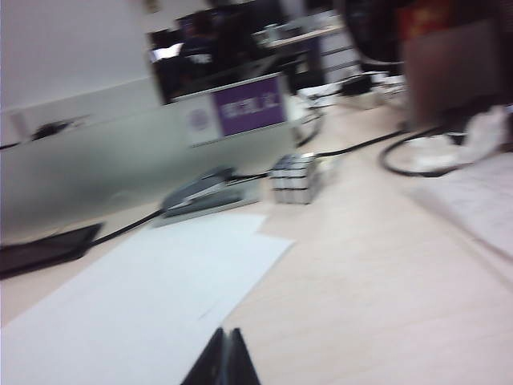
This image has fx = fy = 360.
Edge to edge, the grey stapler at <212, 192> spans 6.4 cm.
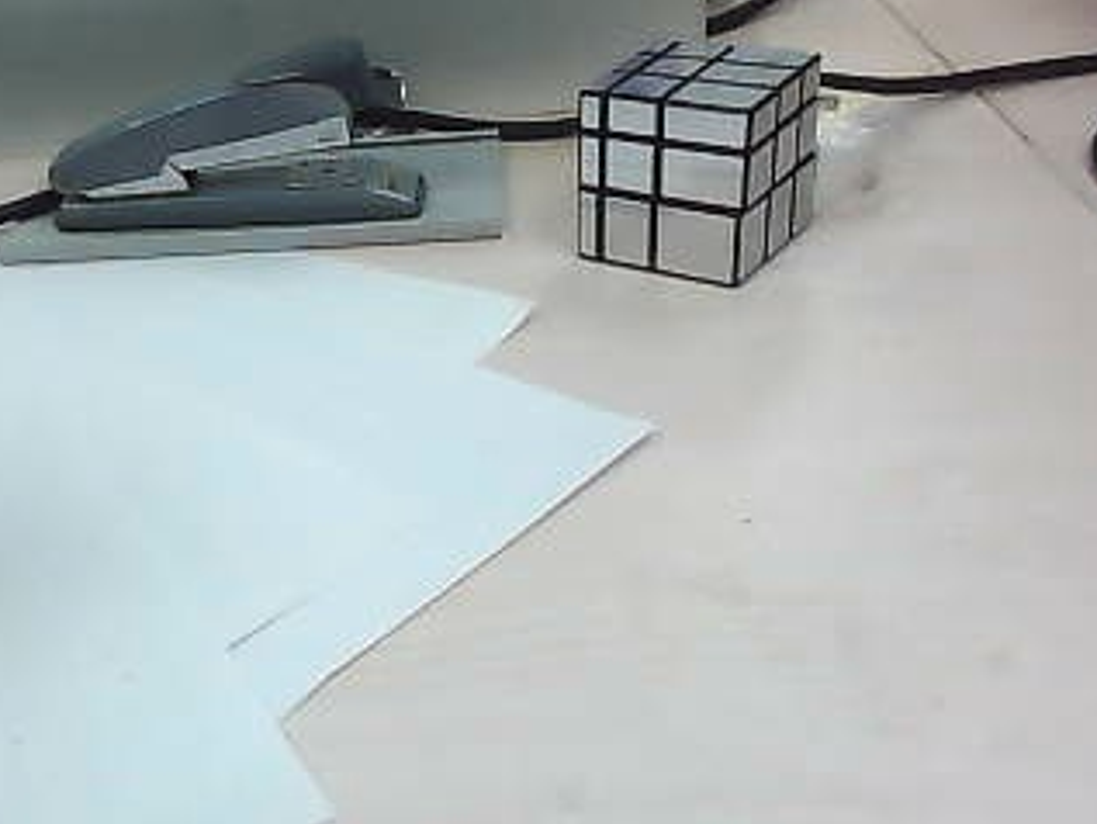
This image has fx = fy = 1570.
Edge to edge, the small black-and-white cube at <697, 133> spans 7.8 cm.
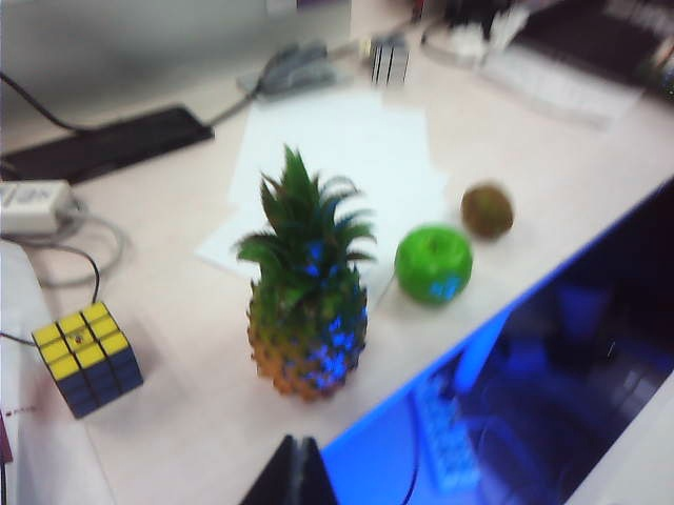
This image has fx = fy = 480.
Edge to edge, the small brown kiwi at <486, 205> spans 5.8 cm.
